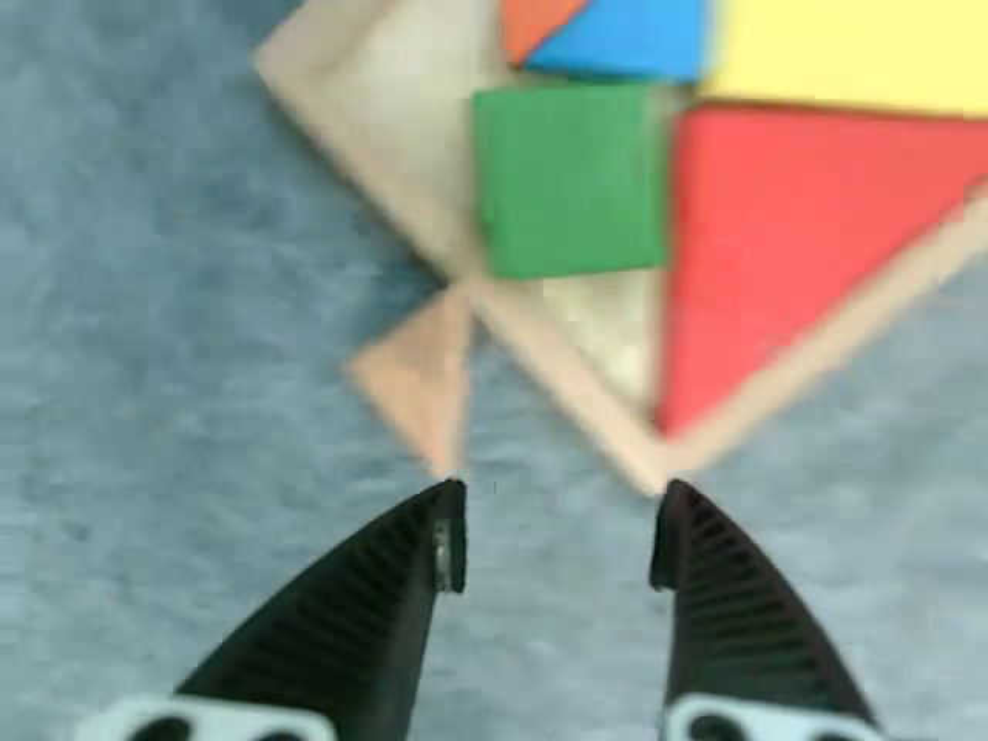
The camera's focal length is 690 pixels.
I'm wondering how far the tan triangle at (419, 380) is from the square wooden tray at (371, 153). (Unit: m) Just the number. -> 0.048
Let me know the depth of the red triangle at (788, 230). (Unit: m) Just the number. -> 0.138
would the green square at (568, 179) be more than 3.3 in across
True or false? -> False.
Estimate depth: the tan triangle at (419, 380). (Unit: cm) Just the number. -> 15.3
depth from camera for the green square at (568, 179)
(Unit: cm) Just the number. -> 13.6
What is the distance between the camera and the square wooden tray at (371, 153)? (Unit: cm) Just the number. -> 13.7
